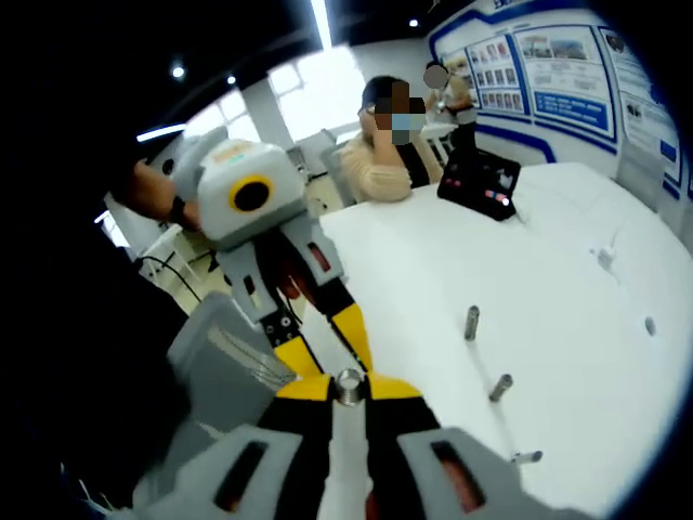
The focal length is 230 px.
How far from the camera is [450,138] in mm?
1769

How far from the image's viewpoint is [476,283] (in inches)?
12.76

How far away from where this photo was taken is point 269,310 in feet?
0.467

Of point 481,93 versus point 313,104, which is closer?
point 481,93

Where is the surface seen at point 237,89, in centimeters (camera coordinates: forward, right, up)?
(295.5, -216.1, 344.7)

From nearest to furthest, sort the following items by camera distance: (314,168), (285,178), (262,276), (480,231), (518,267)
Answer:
(285,178)
(262,276)
(518,267)
(480,231)
(314,168)

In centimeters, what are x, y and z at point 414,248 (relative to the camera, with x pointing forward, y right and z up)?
(44.4, 12.9, 4.0)

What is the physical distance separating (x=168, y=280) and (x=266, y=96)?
387.5 centimetres

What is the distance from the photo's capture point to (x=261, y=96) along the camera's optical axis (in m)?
3.159

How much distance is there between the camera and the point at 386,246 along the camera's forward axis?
0.481m

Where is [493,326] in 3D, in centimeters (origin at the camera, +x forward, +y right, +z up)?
(25.9, 19.5, -7.9)

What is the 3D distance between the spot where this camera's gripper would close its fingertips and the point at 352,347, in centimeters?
1.9

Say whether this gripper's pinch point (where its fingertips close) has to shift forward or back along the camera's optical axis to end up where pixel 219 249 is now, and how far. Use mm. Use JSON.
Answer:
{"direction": "forward", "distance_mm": 20}

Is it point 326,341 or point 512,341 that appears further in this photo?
point 326,341

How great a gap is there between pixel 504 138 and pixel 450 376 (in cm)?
344.7

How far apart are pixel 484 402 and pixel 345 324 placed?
0.647 feet

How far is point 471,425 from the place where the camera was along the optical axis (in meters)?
0.177

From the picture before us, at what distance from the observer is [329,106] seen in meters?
3.399

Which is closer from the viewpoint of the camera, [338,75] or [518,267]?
[518,267]

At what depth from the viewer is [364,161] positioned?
0.670 m

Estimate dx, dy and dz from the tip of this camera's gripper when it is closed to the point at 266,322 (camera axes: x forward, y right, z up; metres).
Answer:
(0.015, -0.059, 0.026)

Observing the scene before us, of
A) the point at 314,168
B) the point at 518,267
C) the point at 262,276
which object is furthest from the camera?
the point at 314,168

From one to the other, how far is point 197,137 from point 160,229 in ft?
15.988

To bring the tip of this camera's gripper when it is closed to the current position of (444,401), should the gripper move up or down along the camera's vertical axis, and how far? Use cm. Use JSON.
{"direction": "down", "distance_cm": 8.9}

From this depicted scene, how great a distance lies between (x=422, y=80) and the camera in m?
2.952

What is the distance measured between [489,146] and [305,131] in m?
3.245

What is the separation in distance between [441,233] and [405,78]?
4.264 metres
